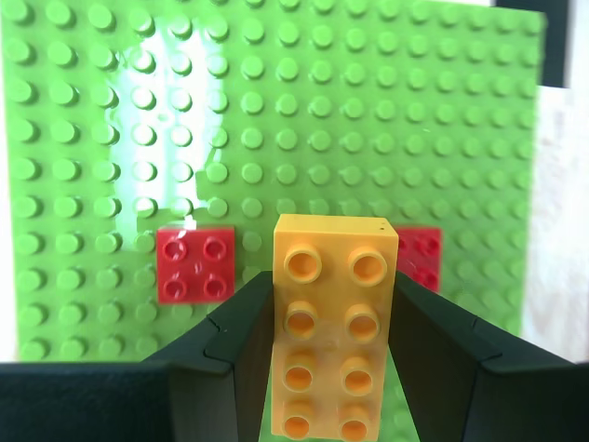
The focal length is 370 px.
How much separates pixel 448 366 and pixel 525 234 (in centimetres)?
16.7

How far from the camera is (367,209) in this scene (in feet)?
0.607

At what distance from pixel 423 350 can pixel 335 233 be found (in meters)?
0.035

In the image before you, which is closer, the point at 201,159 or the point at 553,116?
the point at 201,159

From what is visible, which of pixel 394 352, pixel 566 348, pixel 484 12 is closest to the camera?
pixel 394 352

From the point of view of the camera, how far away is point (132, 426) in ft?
0.119

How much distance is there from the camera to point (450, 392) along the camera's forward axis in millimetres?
67

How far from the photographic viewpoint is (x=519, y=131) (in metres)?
0.194

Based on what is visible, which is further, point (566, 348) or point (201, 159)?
point (566, 348)

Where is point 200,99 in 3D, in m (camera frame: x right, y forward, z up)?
(-0.043, 0.168, 0.056)

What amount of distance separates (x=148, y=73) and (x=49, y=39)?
41 mm

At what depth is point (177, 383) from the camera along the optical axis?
0.120 ft

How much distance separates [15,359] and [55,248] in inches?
2.13

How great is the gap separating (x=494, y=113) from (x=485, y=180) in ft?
0.115

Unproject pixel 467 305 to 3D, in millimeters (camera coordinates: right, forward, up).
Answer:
(95, 200, -47)

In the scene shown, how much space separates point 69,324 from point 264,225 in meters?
0.099

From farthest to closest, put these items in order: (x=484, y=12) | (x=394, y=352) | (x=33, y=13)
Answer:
1. (x=484, y=12)
2. (x=33, y=13)
3. (x=394, y=352)

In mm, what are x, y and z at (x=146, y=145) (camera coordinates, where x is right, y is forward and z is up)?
(-67, 166, 34)

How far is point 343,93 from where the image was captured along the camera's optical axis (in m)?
0.177

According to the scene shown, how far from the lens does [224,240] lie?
0.524ft

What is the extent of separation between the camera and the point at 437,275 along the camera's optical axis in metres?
0.173

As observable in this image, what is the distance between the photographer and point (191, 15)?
0.538ft

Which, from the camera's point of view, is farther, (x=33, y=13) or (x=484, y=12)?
(x=484, y=12)
